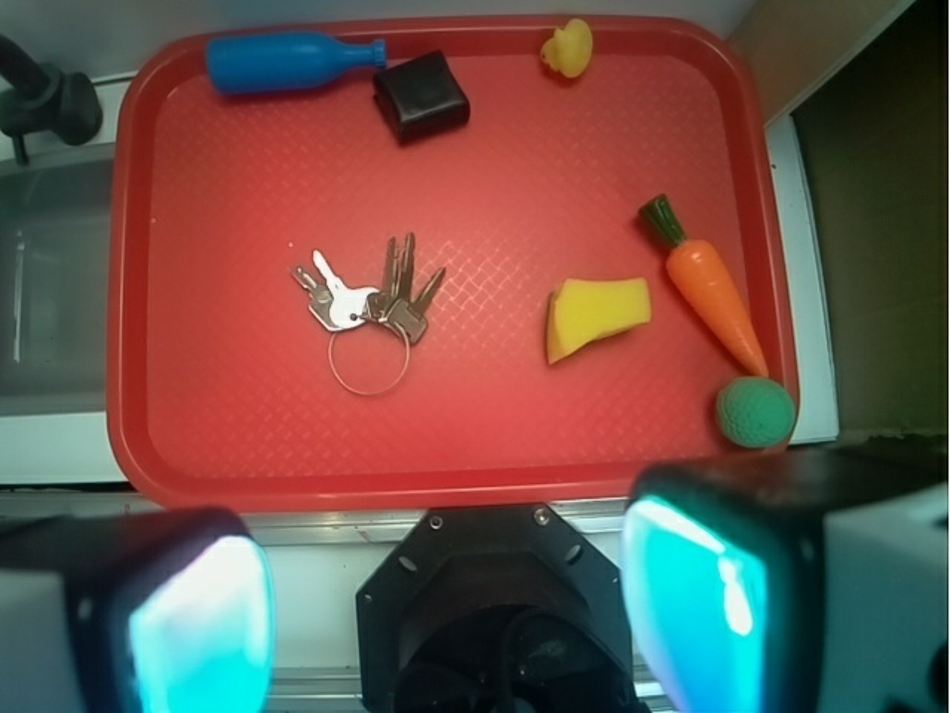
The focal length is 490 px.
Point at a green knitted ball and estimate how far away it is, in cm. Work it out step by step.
Pixel: (756, 412)
Edge pixels: (716, 412), (794, 412)
Size in pixels = 794 - 716 = 78 px
Actual size ≈ 4.1 cm
Distance = focal length × actual size / size in pixels = 490 × 4.1 / 78 = 25.8 cm
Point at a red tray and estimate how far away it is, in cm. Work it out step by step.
Pixel: (223, 432)
Edge pixels: (111, 271), (780, 254)
Size in pixels = √((780 - 111)² + (271 - 254)²) = 669 px
Actual size ≈ 40.5 cm
Distance = focal length × actual size / size in pixels = 490 × 40.5 / 669 = 29.7 cm
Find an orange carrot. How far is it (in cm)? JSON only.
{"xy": [710, 294], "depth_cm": 27.6}
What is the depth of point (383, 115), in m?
0.303
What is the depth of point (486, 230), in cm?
29.9
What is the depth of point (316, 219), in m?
0.299
